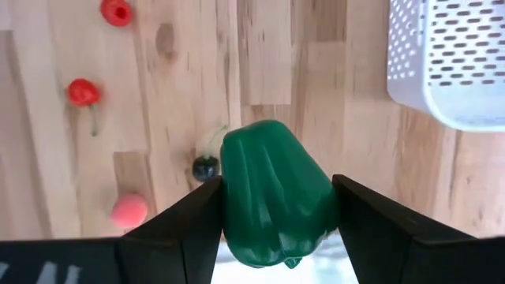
Query: Determine whether the green pepper near column 275, row 200 is narrower than 20 mm. True or false?
Result: false
Query: What's the depth to the pink ball near column 129, row 211? In mm, please. Roughly is fine.
Result: 240 mm
Query: How far are the green pepper near column 275, row 200 and the dark berry near column 204, row 167 from each other? In mm, please. Roughly is fine.
Result: 141 mm
